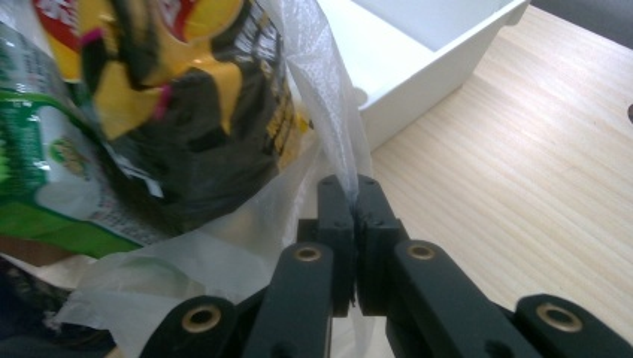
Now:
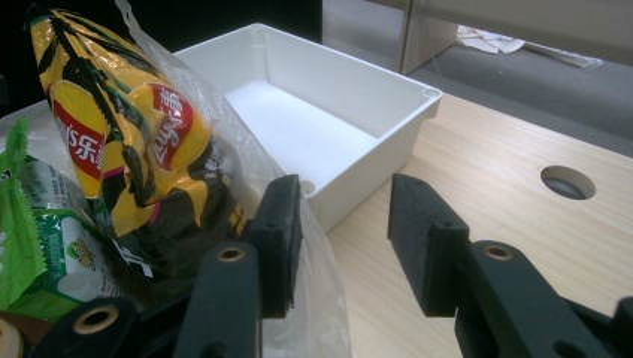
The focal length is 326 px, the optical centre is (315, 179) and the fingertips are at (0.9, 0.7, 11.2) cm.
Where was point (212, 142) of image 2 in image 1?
[247, 7]
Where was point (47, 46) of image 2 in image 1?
out of view
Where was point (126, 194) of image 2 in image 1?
[113, 68]
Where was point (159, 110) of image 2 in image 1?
out of view
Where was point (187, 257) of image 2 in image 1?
[209, 175]
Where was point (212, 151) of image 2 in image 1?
[246, 22]
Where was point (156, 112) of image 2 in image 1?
out of view
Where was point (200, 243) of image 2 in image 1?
[228, 158]
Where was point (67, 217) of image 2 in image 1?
[47, 106]
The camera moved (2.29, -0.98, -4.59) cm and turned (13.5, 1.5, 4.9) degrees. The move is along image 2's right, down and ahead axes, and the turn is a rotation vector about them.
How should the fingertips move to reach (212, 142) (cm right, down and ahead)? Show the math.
Same point in image 1: (247, 7)
Lens distortion: small
Corrected for the turn = (247, 7) rotated by (-13.5, -1.5, -4.9) degrees = (234, 101)
Disparity in y = 101 − 142 = -41 px
Pixels from centre = 101 − 179 = -78 px
Depth = (focal length × move down − pixels from centre × move ahead) ÷ disparity = (326 × (-0.98) − (-78) × (-4.59)) ÷ (-41) = (-319.48 − 358.02) ÷ (-41) = -677.5 ÷ (-41) = 16.5 cm
Right of the camera = (x − centre x) × depth ÷ focal length = (212 − 315) × 16.5 ÷ 326 = -5.2 cm
Down from the camera = (y − centre y) × depth ÷ focal length = (142 − 179) × 16.5 ÷ 326 = -1.9 cm
Offset = (right, down, depth) − fingertips = (-5.2, -1.9, 16.5) − (0.9, 0.7, 11.2) = (-6.1, -2.6, 5.3) cm
Would the fingertips close on that exact spot? no
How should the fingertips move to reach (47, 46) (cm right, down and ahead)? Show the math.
Same point in image 1: out of view, so can't triangulate
Depth ≈ 15.8 cm
Right of the camera ≈ -13.2 cm
Down from the camera ≈ -6.5 cm
Offset = (right, down, depth) − fingertips = (-13.2, -6.5, 15.8) − (0.9, 0.7, 11.2) = (-14.1, -7.2, 4.6) cm
Would the fingertips close on that exact spot? no
